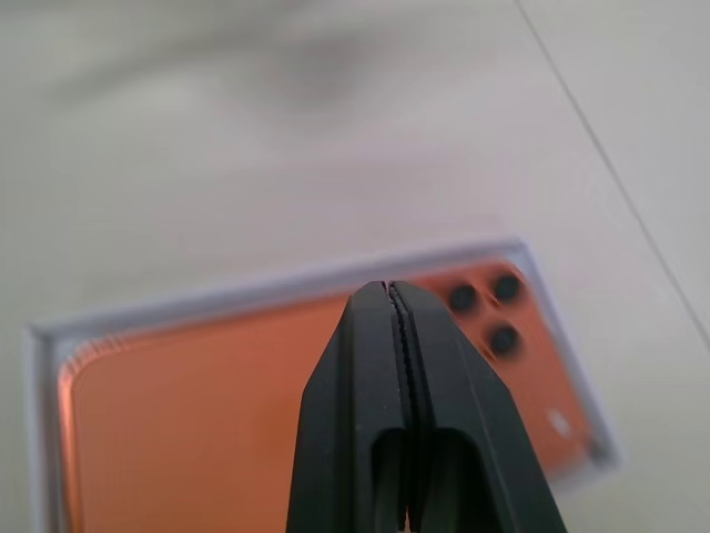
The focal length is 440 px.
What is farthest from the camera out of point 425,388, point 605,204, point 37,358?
point 605,204

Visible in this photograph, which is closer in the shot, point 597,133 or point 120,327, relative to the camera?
point 120,327

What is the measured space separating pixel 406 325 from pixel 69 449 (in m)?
0.11

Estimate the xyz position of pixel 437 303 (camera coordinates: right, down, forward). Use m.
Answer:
(0.016, 0.007, 0.078)

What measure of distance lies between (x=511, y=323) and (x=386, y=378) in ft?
0.39

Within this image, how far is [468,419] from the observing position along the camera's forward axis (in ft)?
0.20

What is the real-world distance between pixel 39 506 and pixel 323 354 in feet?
0.40

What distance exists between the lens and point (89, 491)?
0.12 m

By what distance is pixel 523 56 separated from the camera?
0.27 meters

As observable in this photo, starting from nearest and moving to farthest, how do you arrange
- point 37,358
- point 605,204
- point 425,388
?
point 425,388 < point 37,358 < point 605,204

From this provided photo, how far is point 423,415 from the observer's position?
0.200ft

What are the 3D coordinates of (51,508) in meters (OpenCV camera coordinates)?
(-0.089, 0.072, 0.129)

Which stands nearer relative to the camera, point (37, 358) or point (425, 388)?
point (425, 388)

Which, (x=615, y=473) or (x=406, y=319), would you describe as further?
(x=615, y=473)

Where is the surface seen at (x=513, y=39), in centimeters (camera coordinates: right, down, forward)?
(10.2, -14.2, 27.1)

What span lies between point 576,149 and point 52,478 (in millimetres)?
285

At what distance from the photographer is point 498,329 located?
0.545ft

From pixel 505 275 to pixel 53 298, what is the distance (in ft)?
0.55

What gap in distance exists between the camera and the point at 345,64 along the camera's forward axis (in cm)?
23.2

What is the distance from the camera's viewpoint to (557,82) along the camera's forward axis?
0.878 feet

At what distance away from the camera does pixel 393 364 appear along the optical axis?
2.63 inches

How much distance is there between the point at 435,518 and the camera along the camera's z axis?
6.3cm
